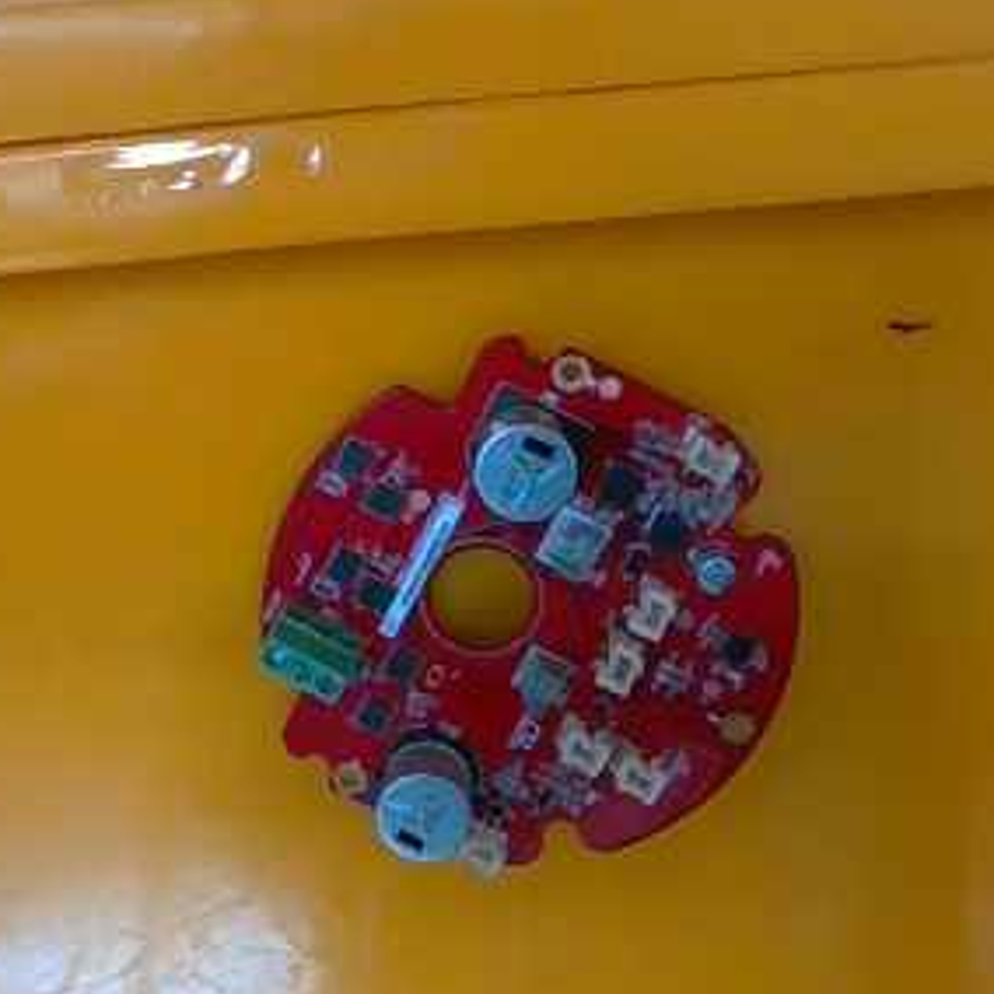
- how far away is the round red circuit board at (649, 652) from the camera in this shot
- The depth of the round red circuit board at (649, 652) is 23.6 centimeters.
- I'd like to know the width of the round red circuit board at (649, 652).
- The span of the round red circuit board at (649, 652) from edge to edge is 9.1 centimeters.
